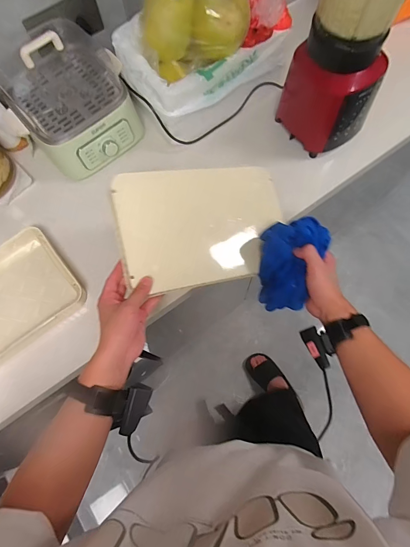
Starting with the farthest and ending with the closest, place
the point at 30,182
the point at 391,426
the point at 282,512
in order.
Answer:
the point at 30,182, the point at 391,426, the point at 282,512

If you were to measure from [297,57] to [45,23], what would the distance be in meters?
0.536

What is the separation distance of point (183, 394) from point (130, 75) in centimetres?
119.4

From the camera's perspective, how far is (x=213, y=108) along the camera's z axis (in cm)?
74.4

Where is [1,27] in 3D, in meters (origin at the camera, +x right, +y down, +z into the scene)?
(-0.409, -0.493, 0.661)

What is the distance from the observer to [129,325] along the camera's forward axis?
47.6cm

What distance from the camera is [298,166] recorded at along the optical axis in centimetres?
80.9

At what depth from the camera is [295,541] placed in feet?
0.763

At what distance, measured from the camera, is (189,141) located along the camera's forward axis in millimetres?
785

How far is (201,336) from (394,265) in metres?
1.053

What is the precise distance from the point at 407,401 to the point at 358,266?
1400mm

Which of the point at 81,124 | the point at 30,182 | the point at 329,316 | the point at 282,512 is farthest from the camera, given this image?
the point at 30,182

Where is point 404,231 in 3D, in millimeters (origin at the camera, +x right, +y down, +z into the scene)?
(1074, -223, 1722)

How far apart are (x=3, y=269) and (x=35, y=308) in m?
0.111

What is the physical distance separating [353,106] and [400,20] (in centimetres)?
50.2

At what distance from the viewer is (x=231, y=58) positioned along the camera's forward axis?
68.3 centimetres

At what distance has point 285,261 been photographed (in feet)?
1.846

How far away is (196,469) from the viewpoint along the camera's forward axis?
41.7cm

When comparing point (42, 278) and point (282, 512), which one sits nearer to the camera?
point (282, 512)

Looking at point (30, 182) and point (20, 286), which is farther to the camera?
point (30, 182)

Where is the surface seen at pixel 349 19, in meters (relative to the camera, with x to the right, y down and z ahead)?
(0.239, -0.418, 0.537)

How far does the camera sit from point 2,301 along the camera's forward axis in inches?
27.10

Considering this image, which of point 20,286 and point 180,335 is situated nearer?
point 20,286
